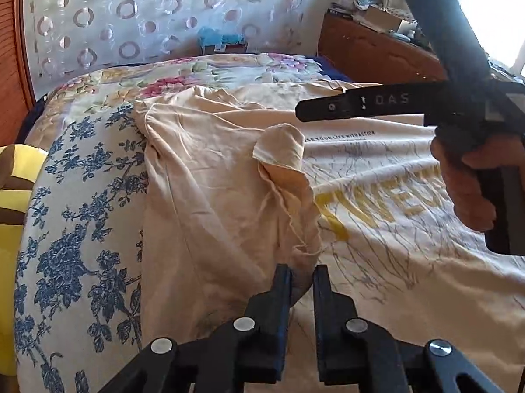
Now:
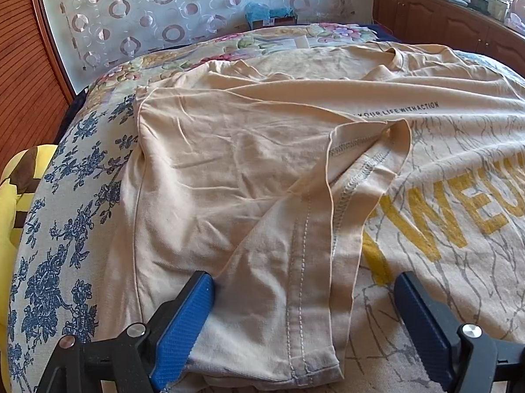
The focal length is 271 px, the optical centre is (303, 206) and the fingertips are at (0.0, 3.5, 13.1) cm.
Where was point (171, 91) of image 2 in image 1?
[169, 108]
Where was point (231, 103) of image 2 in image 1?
[218, 126]
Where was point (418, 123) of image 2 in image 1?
[359, 145]
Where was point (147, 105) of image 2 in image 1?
[151, 117]
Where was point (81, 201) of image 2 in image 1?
[94, 189]
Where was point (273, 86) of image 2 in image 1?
[252, 114]
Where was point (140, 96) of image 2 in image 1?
[141, 109]
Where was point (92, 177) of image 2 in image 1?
[102, 171]
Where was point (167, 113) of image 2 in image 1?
[169, 126]
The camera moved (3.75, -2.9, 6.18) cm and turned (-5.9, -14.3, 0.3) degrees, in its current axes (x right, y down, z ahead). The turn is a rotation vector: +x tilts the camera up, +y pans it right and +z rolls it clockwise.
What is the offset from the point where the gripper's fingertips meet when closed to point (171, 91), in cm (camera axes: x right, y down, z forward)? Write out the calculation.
Match in image 1: (169, 108)
Lens distortion: noticeable, but triangulation still works here
Without the rotation = (169, 108) rotated by (5.9, 14.3, -0.3) degrees = (241, 86)
Shift in x = 241 - 171 = 70 px
Pixels from centre = 241 - 303 = -62 px
Depth = (focal length × move right - pixels from centre × move ahead) / shift = (271 × 3.75 - (-62) × 6.18) / 70 = (1016.25 - (-383.16)) / 70 = 1399.41 / 70 = 20.0 cm
Right of the camera ≈ -11.4 cm
Down from the camera ≈ -10.1 cm
From the fingertips = (right, down, depth) - fingertips = (-11.4, -10.1, 20.0) - (0.0, 3.5, 13.1) = (-11.4, -13.6, 6.9) cm
Is that point where the fingertips would close? no
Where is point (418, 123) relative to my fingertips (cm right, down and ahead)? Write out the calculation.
Match in image 1: (359, 145)
Lens distortion: too large to triangulate
Estimated depth ≈ 17.4 cm
Right of the camera ≈ 8.2 cm
Down from the camera ≈ -6.0 cm
From the fingertips = (right, down, depth) - fingertips = (8.2, -6.0, 17.4) - (0.0, 3.5, 13.1) = (8.2, -9.5, 4.3) cm
Is that point where the fingertips would close? no
